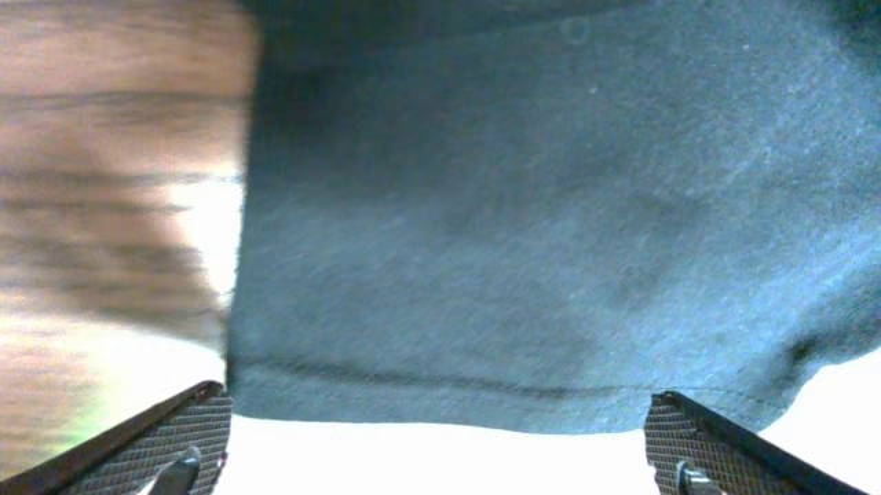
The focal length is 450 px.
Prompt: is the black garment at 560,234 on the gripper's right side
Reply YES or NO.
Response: YES

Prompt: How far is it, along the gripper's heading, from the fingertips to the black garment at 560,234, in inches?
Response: 0.7

